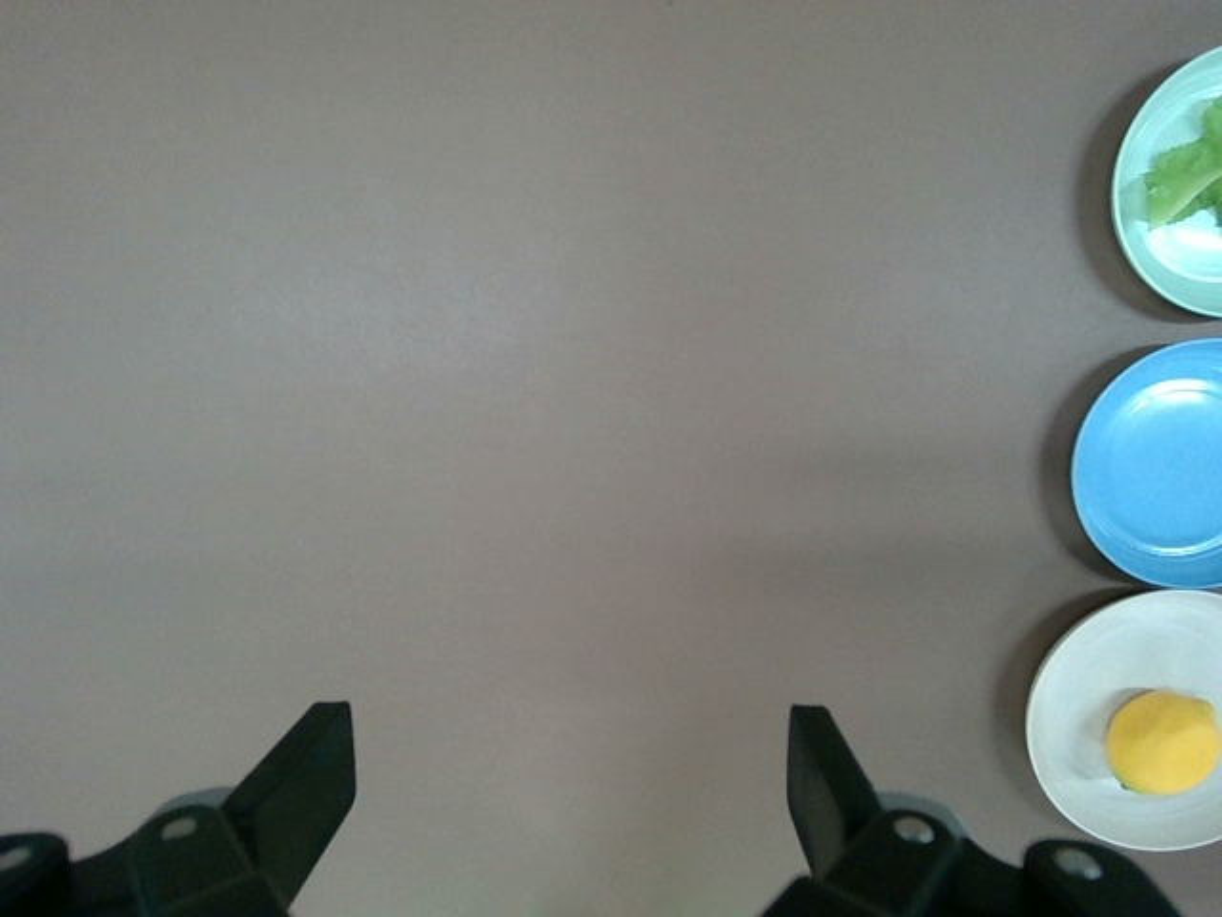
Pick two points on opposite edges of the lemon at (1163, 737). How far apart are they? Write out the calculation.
True span ≈ 8.1 cm
Edges: (1163, 690), (1163, 793)
Apparent span = 793 − 690 = 103 px
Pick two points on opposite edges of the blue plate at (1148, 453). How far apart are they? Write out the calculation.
True span ≈ 17.9 cm
Edges: (1146, 358), (1146, 581)
Apparent span = 581 − 358 = 223 px
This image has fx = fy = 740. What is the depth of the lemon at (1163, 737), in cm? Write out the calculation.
Distance = focal length × true span / apparent span = 740 × 8.1 / 103 = 58.2 cm
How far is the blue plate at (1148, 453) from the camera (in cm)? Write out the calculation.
Distance = focal length × true span / apparent span = 740 × 17.9 / 223 = 59.4 cm
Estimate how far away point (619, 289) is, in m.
0.597
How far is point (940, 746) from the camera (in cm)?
64.0
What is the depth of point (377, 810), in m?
0.670
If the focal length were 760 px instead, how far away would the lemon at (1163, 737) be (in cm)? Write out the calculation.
Distance = focal length × true span / apparent span = 760 × 8.1 / 103 = 59.8 cm
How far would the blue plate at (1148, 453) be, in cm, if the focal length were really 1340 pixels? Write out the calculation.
Distance = focal length × true span / apparent span = 1340 × 17.9 / 223 = 107.6 cm
